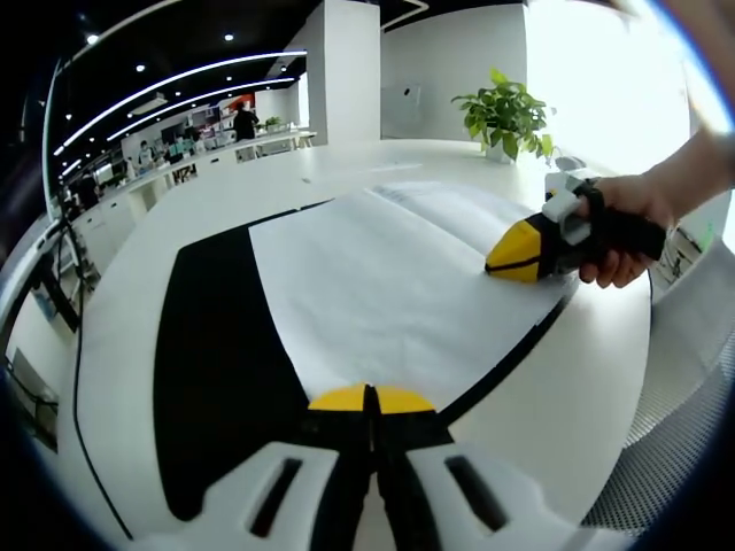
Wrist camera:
In this image, the depth of pixel (397, 95) is roughly 2.78 metres.
Between pixel (426, 77) and pixel (300, 115), the nearer to the camera turns out to be pixel (426, 77).
In camera coordinates, pixel (535, 341) has a depth of 0.14 metres.
The camera's distance to pixel (183, 138) comes out to 3.28 metres.
The depth of pixel (447, 163) is 0.60 metres.
The picture puts pixel (254, 133) at a depth of 3.43 metres.
The estimated distance from pixel (397, 95) to pixel (300, 115) is 3.76 metres.
